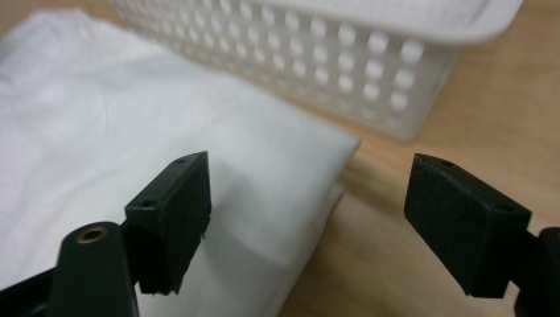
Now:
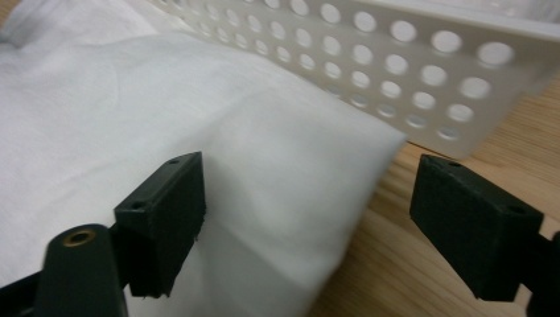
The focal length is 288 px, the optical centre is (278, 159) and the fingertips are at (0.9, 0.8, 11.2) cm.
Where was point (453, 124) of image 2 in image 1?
[396, 111]
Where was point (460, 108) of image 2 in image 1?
[398, 97]
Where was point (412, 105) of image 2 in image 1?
[363, 97]
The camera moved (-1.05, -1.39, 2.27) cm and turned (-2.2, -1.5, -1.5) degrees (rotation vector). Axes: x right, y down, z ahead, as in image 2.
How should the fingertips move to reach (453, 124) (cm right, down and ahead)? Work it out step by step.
Same point in image 1: (396, 111)
Lens distortion: small
With the camera's turn undone = (396, 111) rotated by (2.2, 1.5, 1.5) degrees = (407, 102)
Shift in x = 407 - 453 = -46 px
Pixels from centre = 407 - 278 = 129 px
Depth = (focal length * move right - pixels from centre * move ahead) / shift = (288 * (-1.05) - 129 * 2.27) / (-46) = (-302.4 - 292.83) / (-46) = -595.23 / (-46) = 12.9 cm
Right of the camera = (x - centre x) * depth / focal length = (453 - 278) * 12.9 / 288 = 7.8 cm
Down from the camera = (y - centre y) * depth / focal length = (124 - 159) * 12.9 / 288 = -1.6 cm
Offset = (right, down, depth) - fingertips = (7.8, -1.6, 12.9) - (0.9, 0.8, 11.2) = (6.9, -2.4, 1.7) cm
Would closing now pinch that exact spot? no
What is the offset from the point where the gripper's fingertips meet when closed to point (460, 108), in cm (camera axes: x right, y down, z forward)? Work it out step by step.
Same point in image 1: (398, 97)
Lens distortion: small
With the camera's turn undone = (398, 97) rotated by (2.2, 1.5, 1.5) degrees = (410, 88)
Shift in x = 410 - 460 = -50 px
Pixels from centre = 410 - 278 = 132 px
Depth = (focal length * move right - pixels from centre * move ahead) / shift = (288 * (-1.05) - 132 * 2.27) / (-50) = (-302.4 - 299.64) / (-50) = -602.04 / (-50) = 12.0 cm
Right of the camera = (x - centre x) * depth / focal length = (460 - 278) * 12.0 / 288 = 7.6 cm
Down from the camera = (y - centre y) * depth / focal length = (108 - 159) * 12.0 / 288 = -2.1 cm
Offset = (right, down, depth) - fingertips = (7.6, -2.1, 12.0) - (0.9, 0.8, 11.2) = (6.7, -2.9, 0.8) cm
Would closing now pinch that exact spot? no
